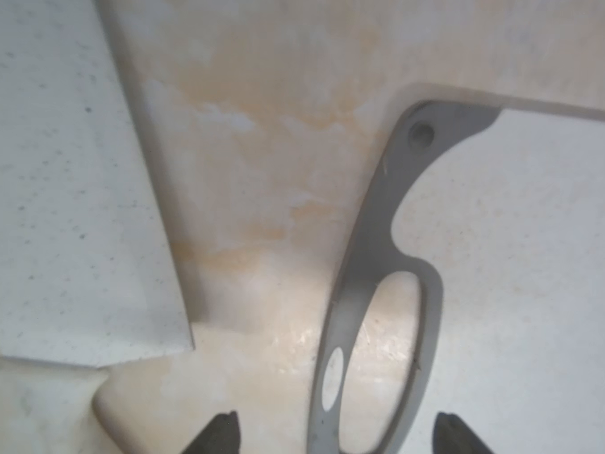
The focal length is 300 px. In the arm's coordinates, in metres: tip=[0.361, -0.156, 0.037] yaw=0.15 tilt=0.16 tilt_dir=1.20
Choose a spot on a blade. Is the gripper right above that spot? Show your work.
Blade: at (27, 176)
Where the gripper would land: (319, 362)
Offset right in the picture ≈ -0.087 m
Offset up in the picture ≈ 0.068 m
Picture right, in the arm's axes = (cos(yaw), sin(yaw)) = (cos(0.15), sin(0.15)) = (0.989, 0.149)
Picture up, in the arm's axes = (-sin(yaw), cos(yaw)) = (-0.149, 0.989)
Move = offset right × picture right + offset up × picture up = -0.087 × (0.989, 0.149) + 0.068 × (-0.149, 0.989) = (-0.096, 0.054) m
New position = tip + move = (0.361, -0.156) + (-0.096, 0.054) = (0.265, -0.102) m
Length of the move = √((-0.096)² + 0.054²) = 0.110 m
Lined up (within 0.02 m)? 0.110 ≥ 0.02, so no
